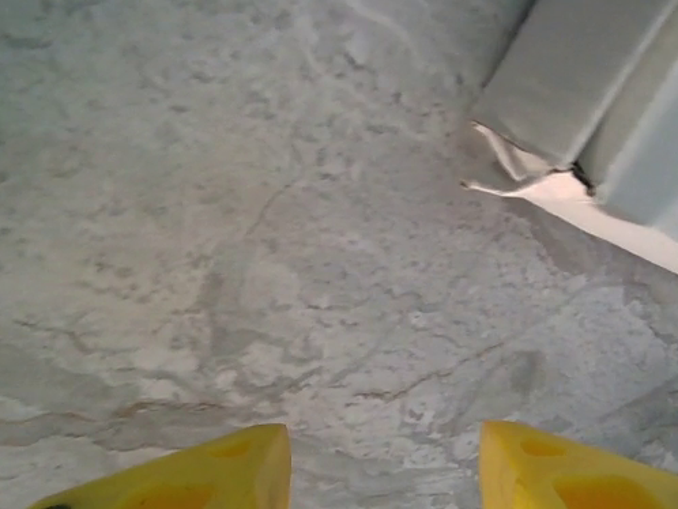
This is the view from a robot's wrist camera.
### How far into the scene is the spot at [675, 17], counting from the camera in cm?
8.0 centimetres

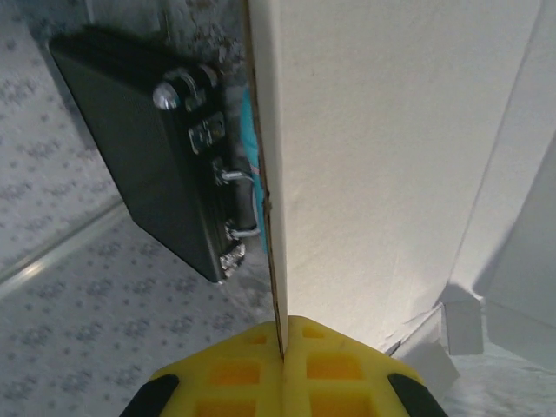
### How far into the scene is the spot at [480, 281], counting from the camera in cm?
23.6 centimetres

